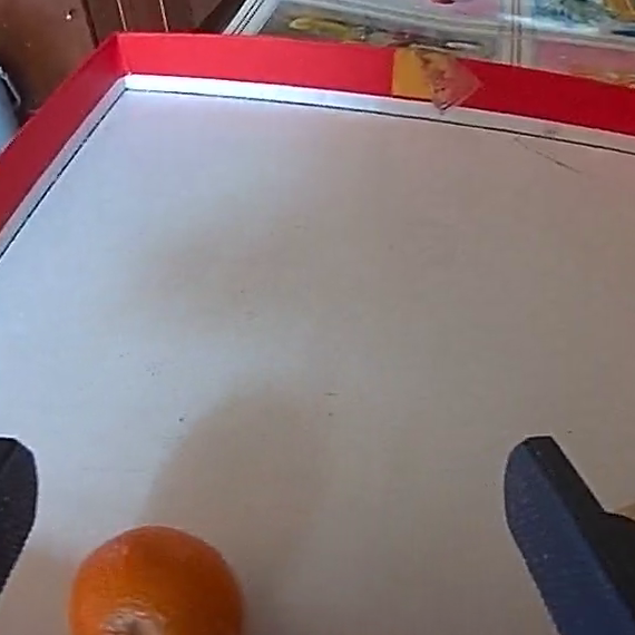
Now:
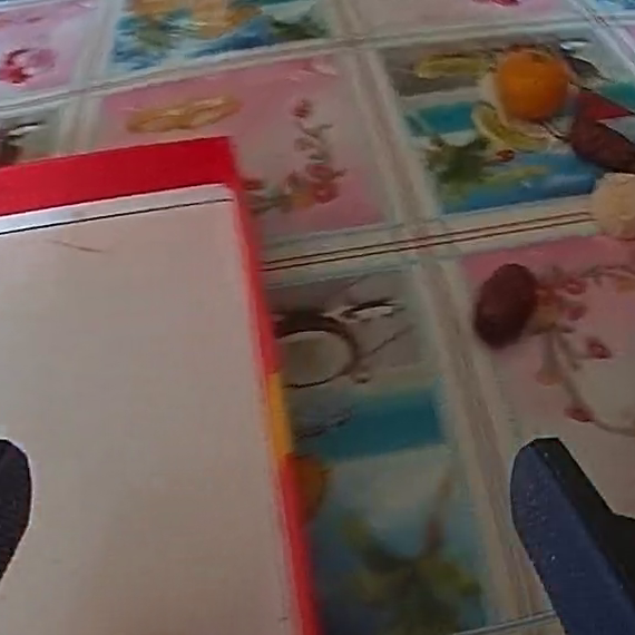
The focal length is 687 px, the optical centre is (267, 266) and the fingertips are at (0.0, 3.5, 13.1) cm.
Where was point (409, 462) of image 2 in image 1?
out of view
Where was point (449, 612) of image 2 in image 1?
out of view
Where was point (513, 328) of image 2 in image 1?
out of view
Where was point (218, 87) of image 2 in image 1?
out of view
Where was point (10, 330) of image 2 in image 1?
[501, 214]
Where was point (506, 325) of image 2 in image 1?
out of view
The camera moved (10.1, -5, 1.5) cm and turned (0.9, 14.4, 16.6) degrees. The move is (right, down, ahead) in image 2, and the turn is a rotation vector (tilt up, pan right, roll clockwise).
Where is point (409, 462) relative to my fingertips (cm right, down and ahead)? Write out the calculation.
Same point in image 1: out of view, so can't triangulate
Depth ≈ 17.9 cm
Right of the camera ≈ 3.9 cm
Down from the camera ≈ 5.4 cm
Offset = (right, down, depth) - fingertips = (3.9, 5.4, 17.9) - (0.0, 3.5, 13.1) = (3.9, 1.9, 4.8) cm
Would the fingertips close on that exact spot? no
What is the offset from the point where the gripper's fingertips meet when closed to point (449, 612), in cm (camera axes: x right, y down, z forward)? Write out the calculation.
Same point in image 1: out of view, so can't triangulate
Depth ≈ 14.8 cm
Right of the camera ≈ 4.4 cm
Down from the camera ≈ 8.4 cm
Offset = (right, down, depth) - fingertips = (4.4, 8.4, 14.8) - (0.0, 3.5, 13.1) = (4.4, 4.9, 1.7) cm
Would the fingertips close on that exact spot? no
